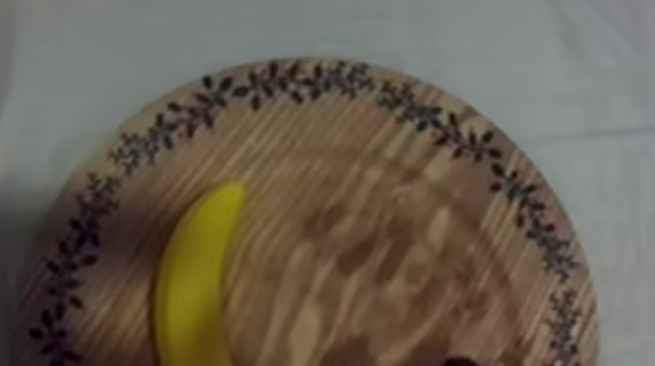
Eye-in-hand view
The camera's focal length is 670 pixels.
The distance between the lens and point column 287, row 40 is 0.417 meters.
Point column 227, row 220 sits 0.362 meters from the camera.
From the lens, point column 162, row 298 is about 0.343 meters away.
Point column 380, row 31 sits 0.427 meters from the camera.
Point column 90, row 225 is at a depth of 0.355 meters.
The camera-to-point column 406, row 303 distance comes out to 0.371 meters.
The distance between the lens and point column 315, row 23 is 0.423 meters.
